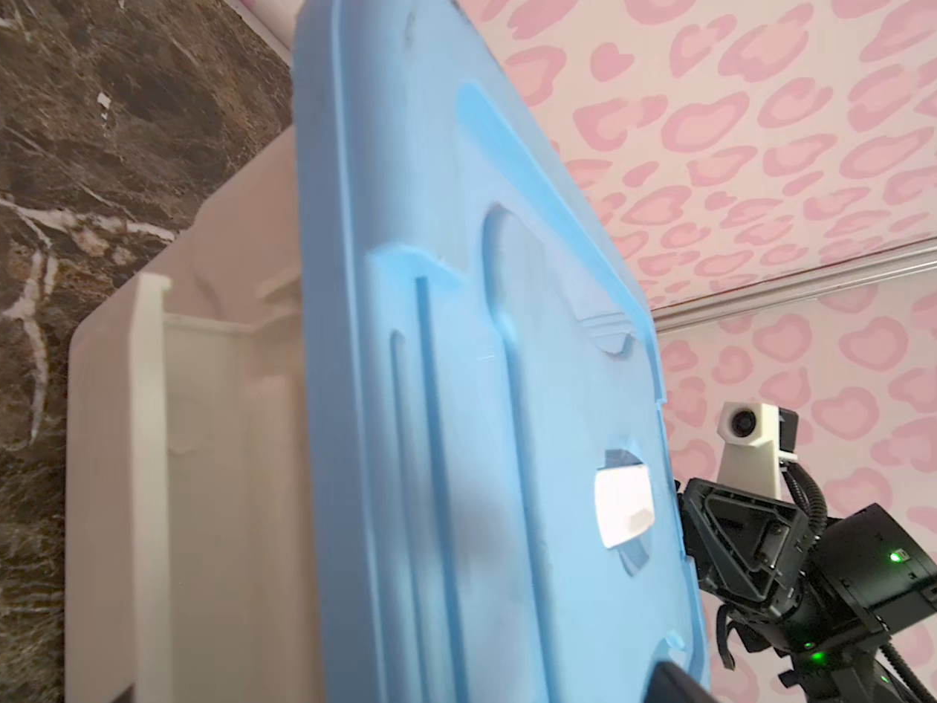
**Question:** Gripper needs to go left or right to reach the lid? Answer in a sentence.
**Answer:** To grasp the lid, the jaws have to slide right.

**Question:** Forward gap along the approach axis between gripper tips and the lid? Answer in a sentence.
**Answer:** Only counting the approach direction, the lid is forward of the fingertip plane by 0.012 metres.

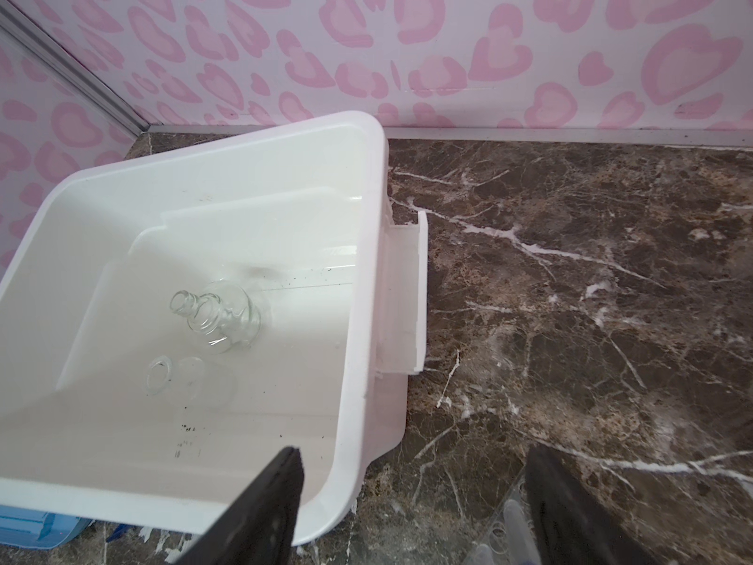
**Question:** Gripper needs to go left or right to reach the large white plastic bin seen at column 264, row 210? Answer in a sentence.
**Answer:** To grasp the large white plastic bin, the jaws have to slide left.

**Question:** Forward gap along the approach axis between gripper tips and the large white plastic bin? Answer in a sentence.
**Answer:** Only counting the approach direction, the large white plastic bin is forward of the fingertip plane by 0.241 metres.

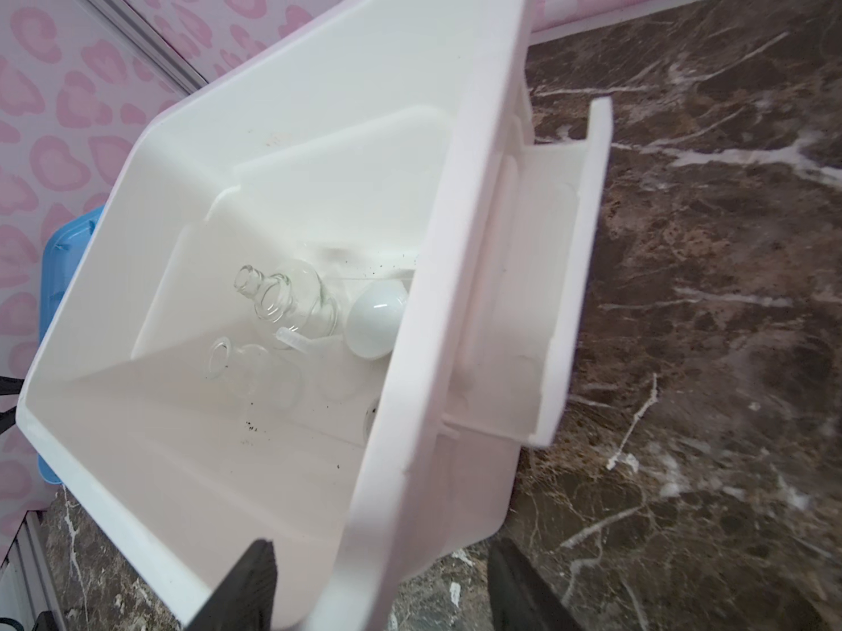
**Question:** Gripper needs to go left or right to reach the white bin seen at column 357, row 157? Answer in a sentence.
**Answer:** To grasp the white bin, the jaws have to slide left.

**Question:** Forward gap along the approach axis between gripper tips and the white bin? Answer in a sentence.
**Answer:** Only counting the approach direction, the white bin is forward of the fingertip plane by 0.216 metres.

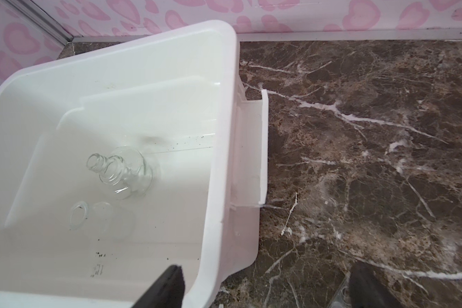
**Question:** Gripper needs to go left or right to reach the large white plastic bin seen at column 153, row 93? Answer in a sentence.
**Answer:** To grasp the large white plastic bin, the jaws have to slide left.

**Question:** Forward gap along the approach axis between gripper tips and the large white plastic bin? Answer in a sentence.
**Answer:** Only counting the approach direction, the large white plastic bin is forward of the fingertip plane by 0.245 metres.

